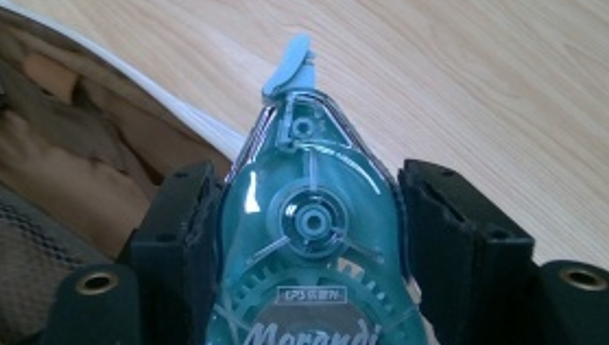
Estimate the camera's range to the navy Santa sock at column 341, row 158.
There isn't a navy Santa sock in this view.
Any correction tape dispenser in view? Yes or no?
Yes
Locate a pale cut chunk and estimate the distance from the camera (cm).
I don't see a pale cut chunk.
